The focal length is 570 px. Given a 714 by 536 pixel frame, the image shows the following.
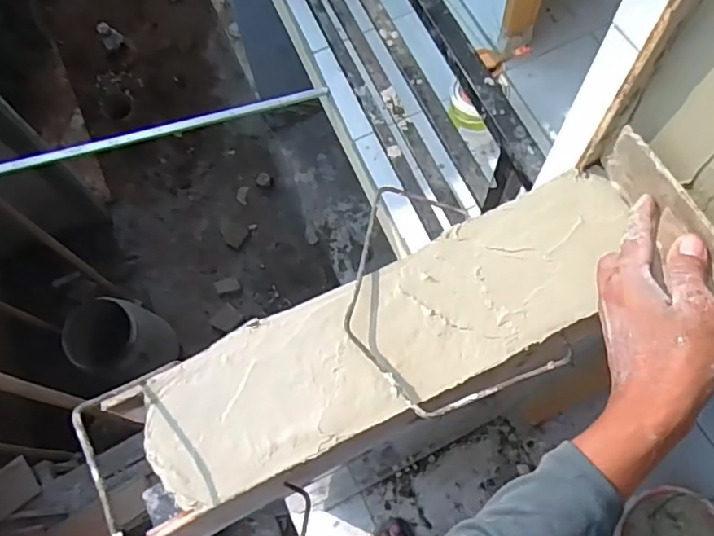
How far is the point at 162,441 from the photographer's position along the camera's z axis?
427mm

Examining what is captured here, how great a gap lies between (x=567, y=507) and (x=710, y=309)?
14.5cm

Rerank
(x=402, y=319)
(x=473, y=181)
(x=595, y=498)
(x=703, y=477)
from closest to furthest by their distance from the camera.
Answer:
(x=595, y=498) < (x=402, y=319) < (x=473, y=181) < (x=703, y=477)

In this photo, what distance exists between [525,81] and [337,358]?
1.749 metres

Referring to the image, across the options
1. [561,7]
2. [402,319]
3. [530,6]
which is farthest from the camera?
[561,7]

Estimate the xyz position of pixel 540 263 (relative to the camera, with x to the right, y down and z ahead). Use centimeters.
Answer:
(15.0, -0.4, 46.7)

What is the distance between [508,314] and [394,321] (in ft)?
0.297

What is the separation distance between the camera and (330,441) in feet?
1.392

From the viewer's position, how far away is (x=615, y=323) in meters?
0.368

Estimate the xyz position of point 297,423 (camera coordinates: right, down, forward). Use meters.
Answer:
(-0.044, 0.117, 0.427)

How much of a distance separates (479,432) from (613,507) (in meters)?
1.133

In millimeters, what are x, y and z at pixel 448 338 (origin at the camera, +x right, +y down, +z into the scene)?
(72, 55, 449)

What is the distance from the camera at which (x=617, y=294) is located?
1.205ft

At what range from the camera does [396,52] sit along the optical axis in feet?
3.948

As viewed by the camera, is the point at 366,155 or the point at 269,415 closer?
the point at 269,415

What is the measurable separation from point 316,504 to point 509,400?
20.90 inches

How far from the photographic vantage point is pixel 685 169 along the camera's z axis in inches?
16.05

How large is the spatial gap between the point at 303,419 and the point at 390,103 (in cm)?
111.6

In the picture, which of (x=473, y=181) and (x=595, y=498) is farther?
(x=473, y=181)

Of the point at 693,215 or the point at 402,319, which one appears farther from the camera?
the point at 402,319

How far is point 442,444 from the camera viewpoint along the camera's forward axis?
4.611ft

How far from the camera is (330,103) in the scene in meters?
2.037

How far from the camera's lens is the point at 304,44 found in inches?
80.56
